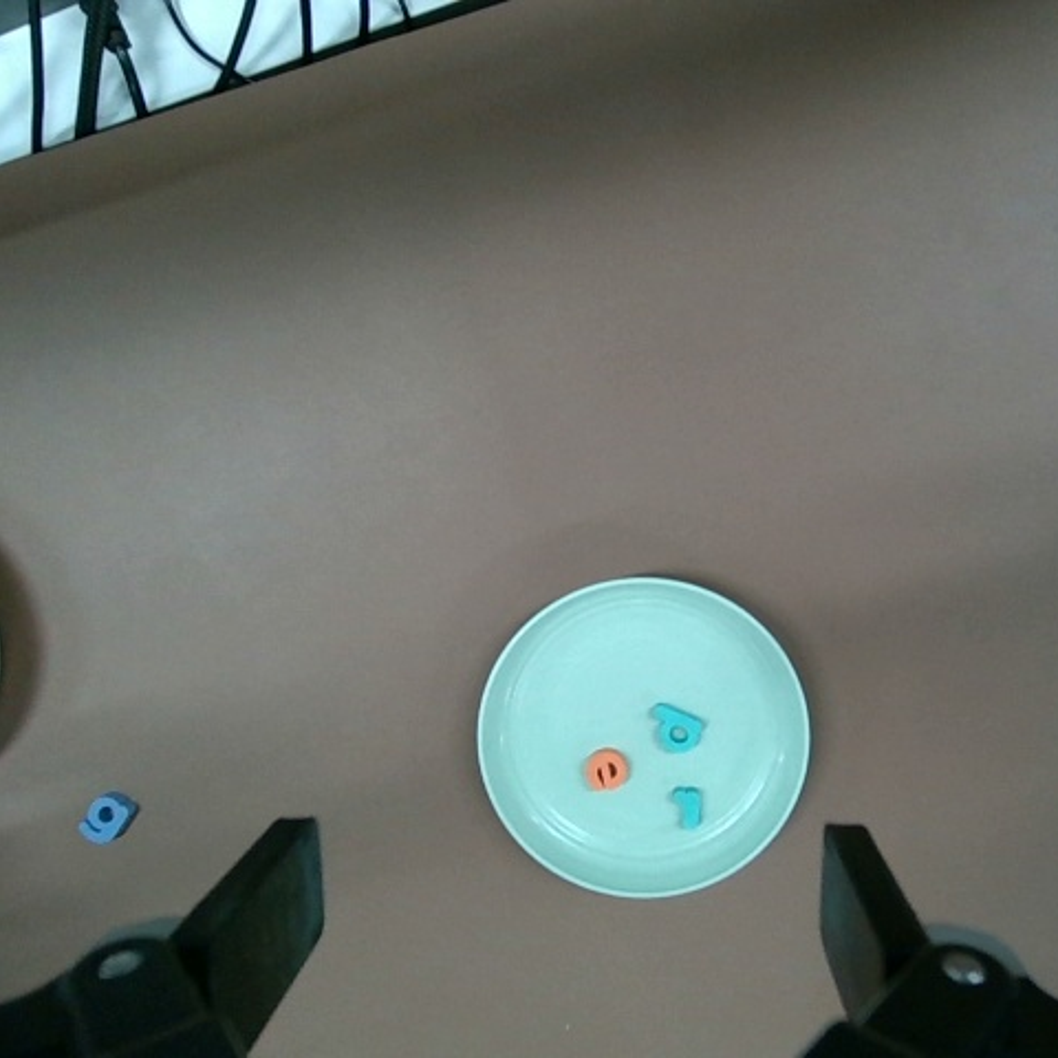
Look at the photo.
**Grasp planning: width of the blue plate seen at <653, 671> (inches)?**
Maybe 7.8 inches.

